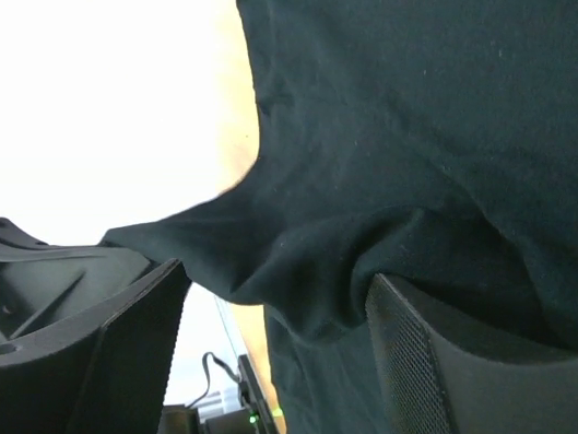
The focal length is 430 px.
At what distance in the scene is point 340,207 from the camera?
0.204m

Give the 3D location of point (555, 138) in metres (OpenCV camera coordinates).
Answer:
(0.065, -0.019, 0.105)

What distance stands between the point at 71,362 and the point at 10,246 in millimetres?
185

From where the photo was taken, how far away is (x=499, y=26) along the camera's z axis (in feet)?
0.377

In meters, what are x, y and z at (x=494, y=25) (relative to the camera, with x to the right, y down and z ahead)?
(0.056, -0.052, 0.117)

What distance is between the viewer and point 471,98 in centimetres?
12.8

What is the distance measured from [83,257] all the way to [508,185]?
189mm

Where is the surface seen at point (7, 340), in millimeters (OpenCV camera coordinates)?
(-138, 60, 209)

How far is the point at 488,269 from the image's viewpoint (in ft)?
0.391

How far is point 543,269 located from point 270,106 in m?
0.198

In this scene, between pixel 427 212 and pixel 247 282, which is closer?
pixel 427 212

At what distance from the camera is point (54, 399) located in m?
0.069

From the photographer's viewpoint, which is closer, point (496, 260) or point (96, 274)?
point (496, 260)

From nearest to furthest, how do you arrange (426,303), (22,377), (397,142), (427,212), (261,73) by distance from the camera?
(22,377) < (426,303) < (427,212) < (397,142) < (261,73)

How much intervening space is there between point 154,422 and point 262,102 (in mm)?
206

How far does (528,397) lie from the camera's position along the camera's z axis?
4.9 cm

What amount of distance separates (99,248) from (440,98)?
0.168 meters

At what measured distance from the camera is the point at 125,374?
0.097m

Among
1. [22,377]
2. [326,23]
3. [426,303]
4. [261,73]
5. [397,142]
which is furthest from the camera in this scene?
[261,73]

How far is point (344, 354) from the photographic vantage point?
0.241m

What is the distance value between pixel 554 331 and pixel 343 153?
11.9cm

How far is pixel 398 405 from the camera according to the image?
10.6 cm

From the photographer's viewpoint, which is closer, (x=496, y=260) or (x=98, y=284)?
(x=496, y=260)
